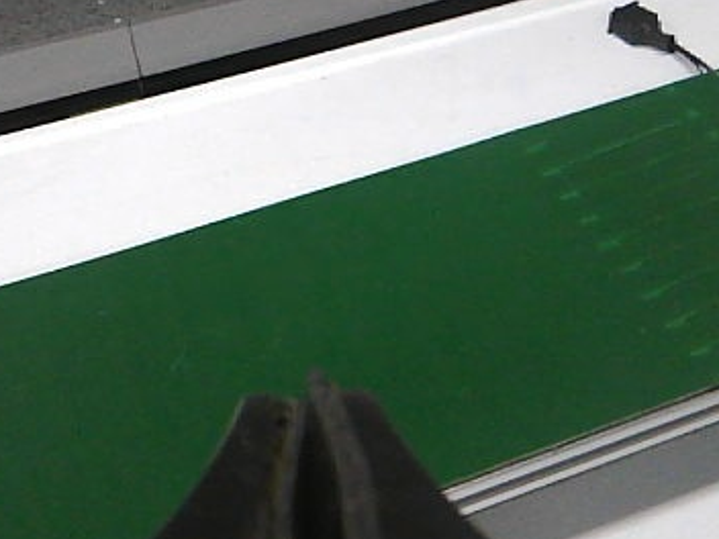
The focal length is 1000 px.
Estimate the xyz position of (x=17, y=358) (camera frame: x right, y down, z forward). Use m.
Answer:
(-0.129, 0.034, 0.374)

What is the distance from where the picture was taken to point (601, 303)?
381 mm

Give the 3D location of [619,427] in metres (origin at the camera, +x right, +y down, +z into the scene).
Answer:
(0.088, 0.053, 0.348)

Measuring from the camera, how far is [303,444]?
11.4 cm

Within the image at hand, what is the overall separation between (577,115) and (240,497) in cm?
38.6

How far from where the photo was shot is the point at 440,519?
0.089m

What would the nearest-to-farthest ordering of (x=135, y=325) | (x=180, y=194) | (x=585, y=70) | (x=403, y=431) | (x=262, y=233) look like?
(x=403, y=431) → (x=135, y=325) → (x=262, y=233) → (x=180, y=194) → (x=585, y=70)

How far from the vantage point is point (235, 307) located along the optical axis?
38.6 cm

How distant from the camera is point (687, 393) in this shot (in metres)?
0.354

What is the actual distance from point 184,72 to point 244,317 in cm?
25.2

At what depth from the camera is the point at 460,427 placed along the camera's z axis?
1.139 feet

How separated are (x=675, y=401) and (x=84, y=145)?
34.9 cm

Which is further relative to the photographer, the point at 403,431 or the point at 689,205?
the point at 689,205

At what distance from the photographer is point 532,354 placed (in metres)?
0.367

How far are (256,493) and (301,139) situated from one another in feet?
1.541

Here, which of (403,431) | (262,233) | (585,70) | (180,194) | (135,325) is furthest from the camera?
(585,70)

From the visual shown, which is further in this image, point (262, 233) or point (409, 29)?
point (409, 29)

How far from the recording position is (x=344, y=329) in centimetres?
37.7

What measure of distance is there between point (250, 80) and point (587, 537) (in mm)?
325

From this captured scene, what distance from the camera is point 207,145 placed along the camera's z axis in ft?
1.806

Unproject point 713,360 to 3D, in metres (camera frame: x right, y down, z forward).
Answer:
(0.124, 0.032, 0.362)

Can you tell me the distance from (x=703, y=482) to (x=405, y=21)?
33.2 cm
